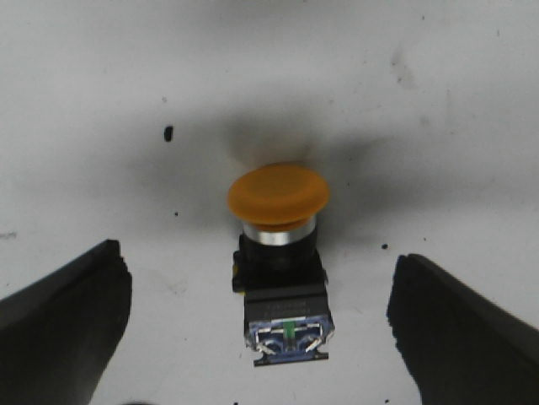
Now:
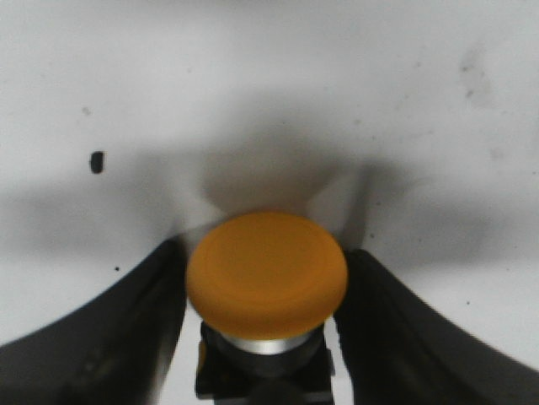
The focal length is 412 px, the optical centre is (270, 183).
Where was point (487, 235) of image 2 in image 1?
[429, 182]
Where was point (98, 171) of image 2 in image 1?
[169, 140]
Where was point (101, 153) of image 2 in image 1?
[171, 128]
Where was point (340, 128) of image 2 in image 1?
[320, 106]
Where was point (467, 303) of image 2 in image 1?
[424, 239]
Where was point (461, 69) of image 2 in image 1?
[392, 64]
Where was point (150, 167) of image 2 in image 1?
[201, 136]
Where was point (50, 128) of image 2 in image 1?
[142, 112]
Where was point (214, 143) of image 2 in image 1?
[241, 118]
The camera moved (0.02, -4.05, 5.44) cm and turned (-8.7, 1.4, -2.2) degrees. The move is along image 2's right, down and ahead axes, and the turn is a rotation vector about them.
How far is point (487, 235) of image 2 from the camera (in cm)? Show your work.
In image 1: (429, 182)
Lens distortion: small
Corrected for the turn = (429, 182) rotated by (8.7, -1.4, 2.2) degrees = (420, 125)
Shift in y = 125 - 235 = -110 px
Pixels from centre = 125 - 183 = -58 px
Depth = (focal length · move down - pixels from centre · move ahead) / shift = (412 · (-4.05) - (-58) · 5.44) / (-110) = (-1668.6 - (-315.52)) / (-110) = -1353.08 / (-110) = 12.3 cm
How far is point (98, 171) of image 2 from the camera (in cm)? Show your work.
In image 1: (169, 140)
Lens distortion: small
Corrected for the turn = (169, 140) rotated by (8.7, -1.4, 2.2) degrees = (158, 71)
Shift in y = 71 - 171 = -100 px
Pixels from centre = 71 - 183 = -112 px
Depth = (focal length · move down - pixels from centre · move ahead) / shift = (412 · (-4.05) - (-112) · 5.44) / (-100) = (-1668.6 - (-609.28)) / (-100) = -1059.32 / (-100) = 10.6 cm
